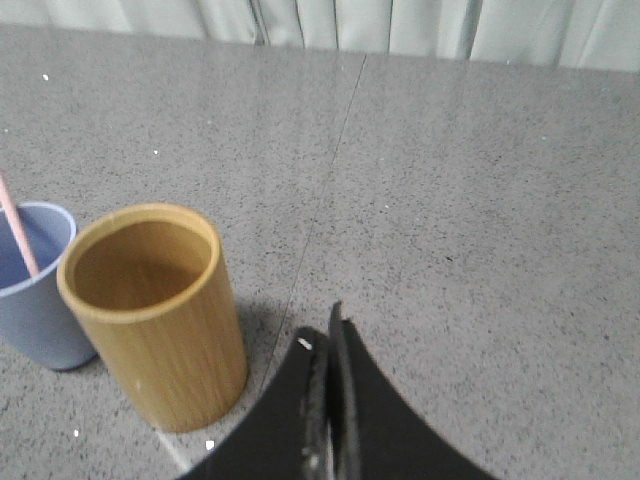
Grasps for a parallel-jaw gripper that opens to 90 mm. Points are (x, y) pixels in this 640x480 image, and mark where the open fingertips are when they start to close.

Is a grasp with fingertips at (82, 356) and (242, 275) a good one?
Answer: Yes

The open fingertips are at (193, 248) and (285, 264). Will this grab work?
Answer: No

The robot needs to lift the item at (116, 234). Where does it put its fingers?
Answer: [[71, 325], [231, 259]]

